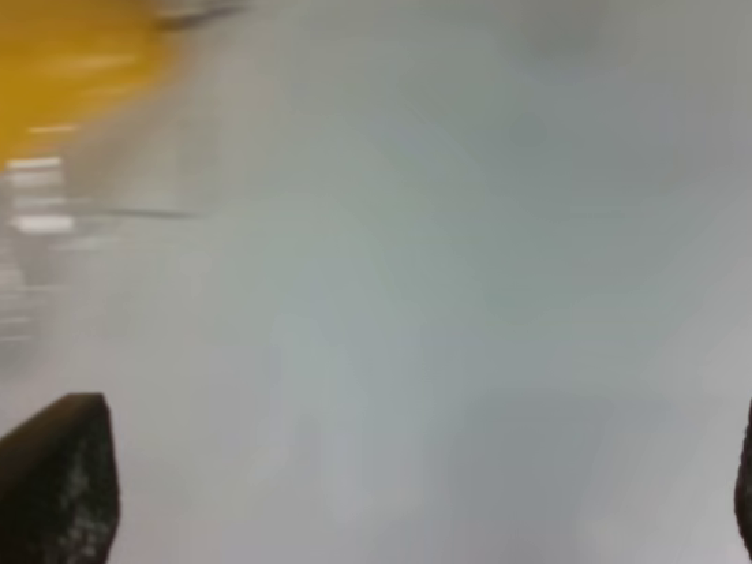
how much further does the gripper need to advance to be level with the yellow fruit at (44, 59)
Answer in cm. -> 14.0
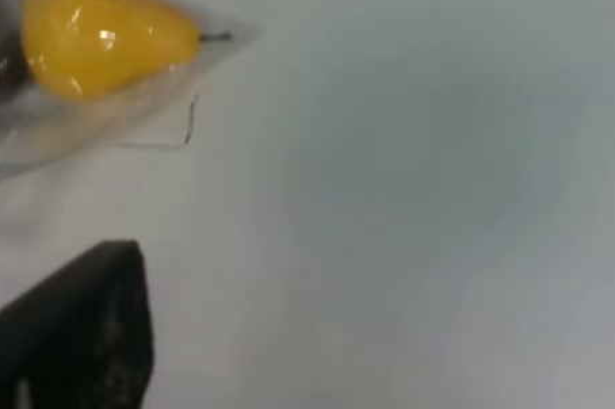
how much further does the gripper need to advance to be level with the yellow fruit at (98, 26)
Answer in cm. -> 32.8
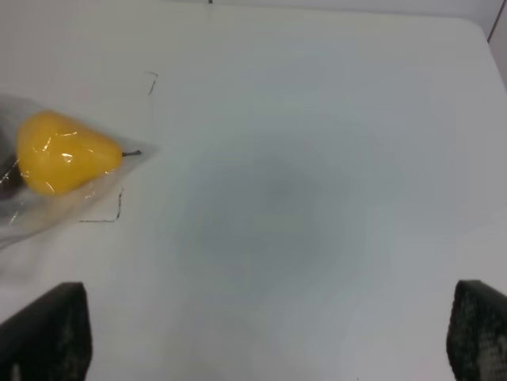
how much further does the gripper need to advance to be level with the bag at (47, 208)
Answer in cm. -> 32.8
